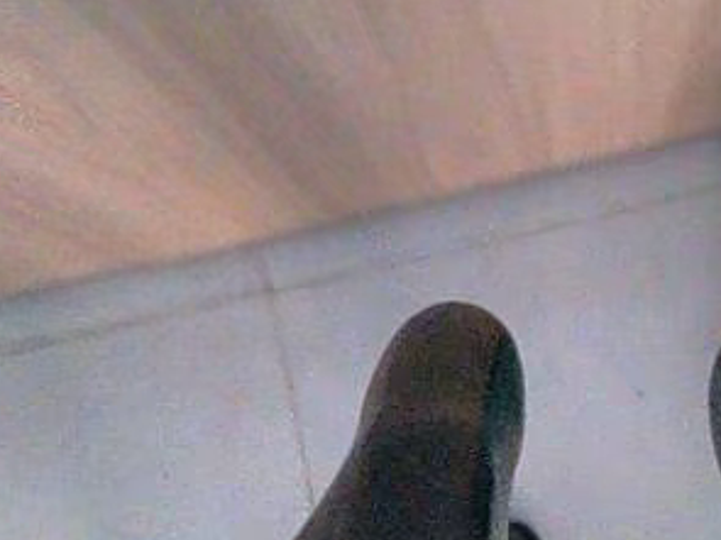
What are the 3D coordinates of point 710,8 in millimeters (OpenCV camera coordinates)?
(159, -120, 433)

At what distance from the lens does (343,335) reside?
669 millimetres

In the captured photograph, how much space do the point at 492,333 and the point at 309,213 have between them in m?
0.56

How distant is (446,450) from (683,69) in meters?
0.48

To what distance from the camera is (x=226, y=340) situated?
68.9 centimetres

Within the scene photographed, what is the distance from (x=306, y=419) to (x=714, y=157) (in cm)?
32.9

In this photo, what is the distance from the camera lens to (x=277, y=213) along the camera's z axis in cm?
63.6

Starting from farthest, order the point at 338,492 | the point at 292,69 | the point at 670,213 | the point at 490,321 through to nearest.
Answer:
1. the point at 670,213
2. the point at 292,69
3. the point at 490,321
4. the point at 338,492

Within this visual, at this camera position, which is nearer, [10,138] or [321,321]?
[10,138]

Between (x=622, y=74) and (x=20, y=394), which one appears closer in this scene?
(x=622, y=74)

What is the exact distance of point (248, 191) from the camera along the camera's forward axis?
58.0 centimetres

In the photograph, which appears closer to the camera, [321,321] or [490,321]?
[490,321]

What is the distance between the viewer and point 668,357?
62.7cm

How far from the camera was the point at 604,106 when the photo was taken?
0.54m

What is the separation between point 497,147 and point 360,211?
122 mm

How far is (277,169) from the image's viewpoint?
550mm

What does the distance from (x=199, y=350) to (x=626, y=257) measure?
29.8cm

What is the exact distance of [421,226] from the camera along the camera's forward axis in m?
0.67

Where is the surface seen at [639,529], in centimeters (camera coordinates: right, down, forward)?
(18.1, 16.9, 61.3)

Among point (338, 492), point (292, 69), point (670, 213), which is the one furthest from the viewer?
point (670, 213)

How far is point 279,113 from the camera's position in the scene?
46.8 cm

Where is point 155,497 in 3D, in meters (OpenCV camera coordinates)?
(-0.136, 0.154, 0.679)

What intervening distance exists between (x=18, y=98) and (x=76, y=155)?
68 mm
